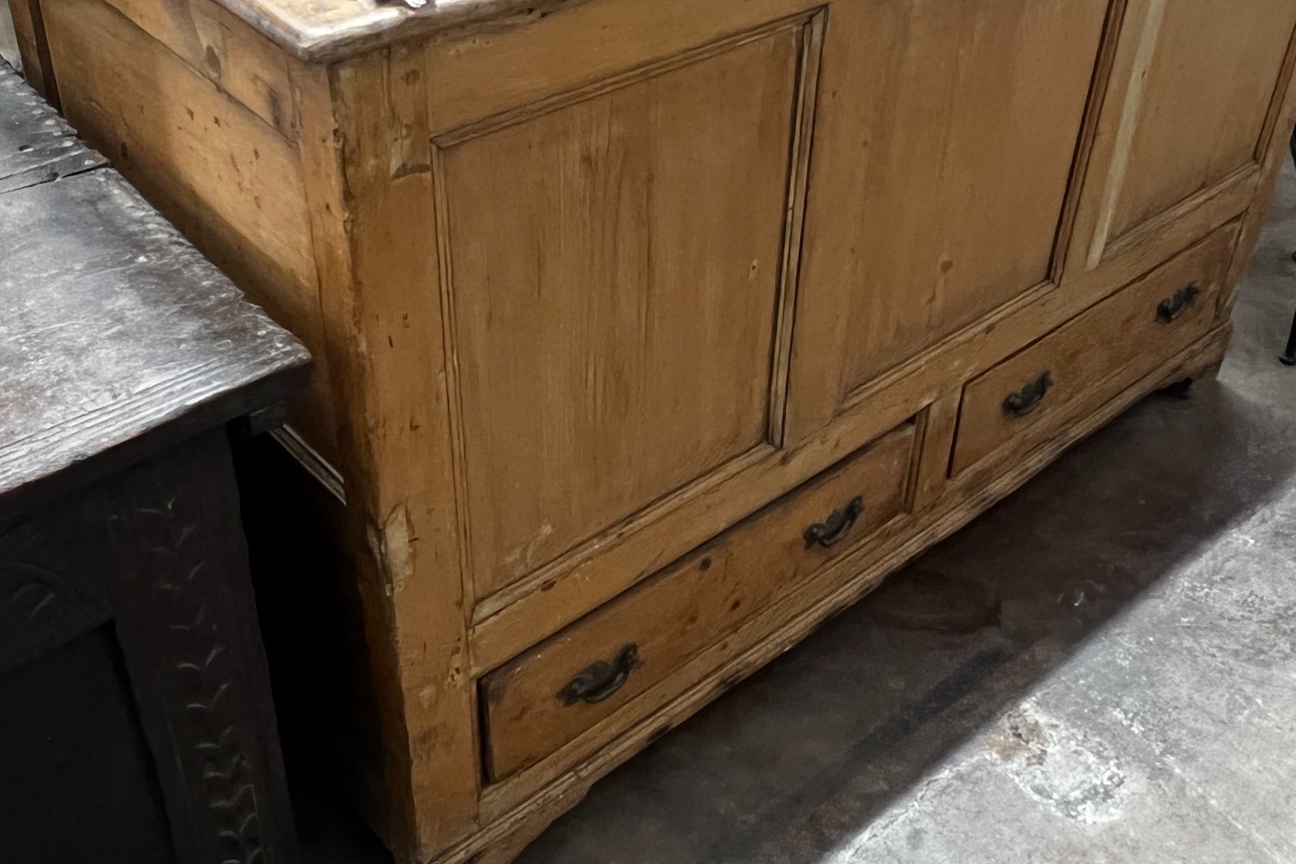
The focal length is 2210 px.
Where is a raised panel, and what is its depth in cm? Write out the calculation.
Location: (615, 293)
Edge pixels: (483, 596), (727, 45)
Size in pixels = √((727 − 483)² + (596 − 45)²) = 603 px
Actual size ≈ 51.2 cm
Depth = focal length × actual size / size in pixels = 2210 × 51.2 / 603 = 187.6 cm
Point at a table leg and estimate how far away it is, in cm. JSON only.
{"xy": [212, 730], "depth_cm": 178.2}
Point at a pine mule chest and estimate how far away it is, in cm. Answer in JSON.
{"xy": [692, 144], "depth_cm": 184.1}
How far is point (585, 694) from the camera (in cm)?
209.9
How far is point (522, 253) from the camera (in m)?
1.77
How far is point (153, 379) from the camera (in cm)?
161.0
